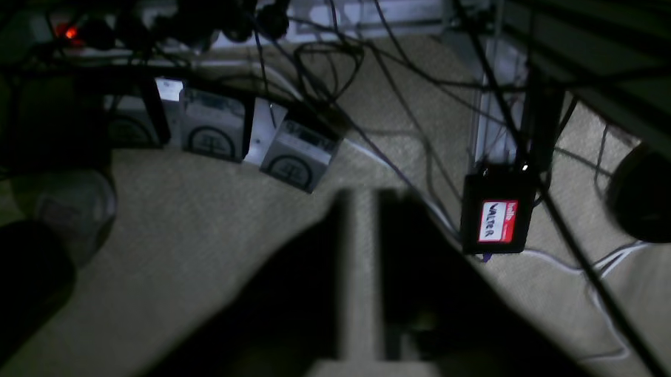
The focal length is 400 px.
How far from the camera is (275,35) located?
473 mm

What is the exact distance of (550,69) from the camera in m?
0.324

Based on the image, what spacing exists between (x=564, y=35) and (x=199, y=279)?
754 mm

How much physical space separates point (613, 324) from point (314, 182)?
0.736 metres

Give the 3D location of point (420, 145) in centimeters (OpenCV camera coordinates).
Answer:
(13.7, -6.8, 63.8)

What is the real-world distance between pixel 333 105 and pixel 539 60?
330mm

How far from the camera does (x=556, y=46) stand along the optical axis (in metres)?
0.312

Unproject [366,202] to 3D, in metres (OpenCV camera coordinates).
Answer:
(0.056, 0.024, 0.701)

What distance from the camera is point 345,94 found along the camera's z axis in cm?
61.1

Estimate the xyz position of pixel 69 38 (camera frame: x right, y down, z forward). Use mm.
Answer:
(-289, -162, 477)

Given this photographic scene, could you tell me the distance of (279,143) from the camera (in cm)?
62.4

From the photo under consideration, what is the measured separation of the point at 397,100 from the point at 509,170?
19.6 centimetres

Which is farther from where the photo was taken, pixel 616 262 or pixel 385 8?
pixel 616 262

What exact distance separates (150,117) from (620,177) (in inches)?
30.17

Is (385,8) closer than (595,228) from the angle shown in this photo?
Yes

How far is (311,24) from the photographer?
0.495 m

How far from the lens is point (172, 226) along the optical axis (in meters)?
0.773

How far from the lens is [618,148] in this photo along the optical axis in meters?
0.649

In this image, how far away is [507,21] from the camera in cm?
41.9

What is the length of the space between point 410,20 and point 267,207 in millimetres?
391
